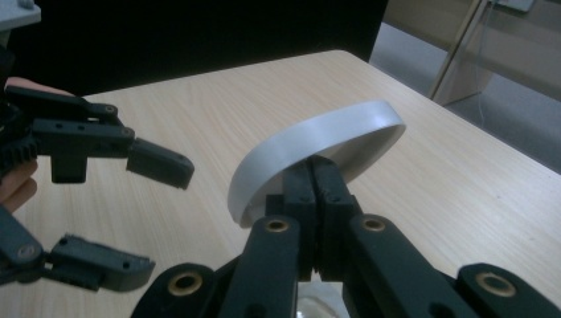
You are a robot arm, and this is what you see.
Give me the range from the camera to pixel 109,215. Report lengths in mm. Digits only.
267
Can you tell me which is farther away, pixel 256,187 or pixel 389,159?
pixel 389,159
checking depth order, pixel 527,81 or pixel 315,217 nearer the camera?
pixel 315,217
